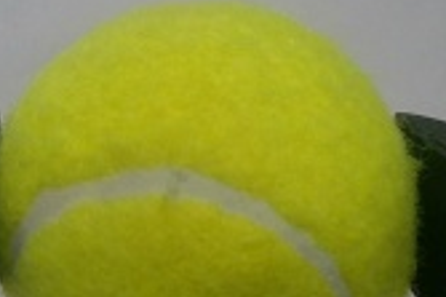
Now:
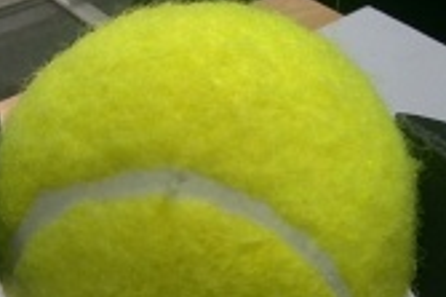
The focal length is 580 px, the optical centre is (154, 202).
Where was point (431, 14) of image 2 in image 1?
out of view
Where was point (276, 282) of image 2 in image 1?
moved
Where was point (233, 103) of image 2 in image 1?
moved
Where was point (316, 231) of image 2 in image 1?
moved
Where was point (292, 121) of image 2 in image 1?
moved
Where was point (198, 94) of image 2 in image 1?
moved
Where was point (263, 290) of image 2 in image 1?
moved
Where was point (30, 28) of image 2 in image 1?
out of view
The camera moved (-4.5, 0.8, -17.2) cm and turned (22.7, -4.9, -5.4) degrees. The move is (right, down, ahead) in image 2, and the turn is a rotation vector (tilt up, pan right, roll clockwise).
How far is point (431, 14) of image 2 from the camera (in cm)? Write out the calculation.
In image 1: out of view, so can't triangulate
Depth ≈ 127.3 cm
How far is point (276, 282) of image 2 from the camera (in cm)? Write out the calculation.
In image 1: it moved, so can't triangulate
Depth ≈ 7.7 cm
